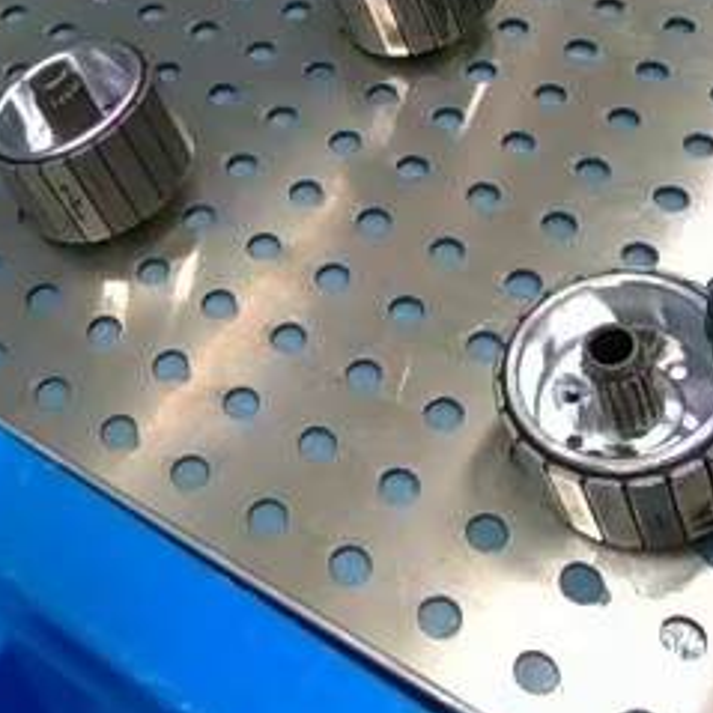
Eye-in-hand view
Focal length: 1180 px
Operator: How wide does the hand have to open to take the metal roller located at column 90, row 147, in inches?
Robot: 1.4 inches
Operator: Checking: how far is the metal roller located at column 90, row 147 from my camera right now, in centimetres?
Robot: 23.3 centimetres
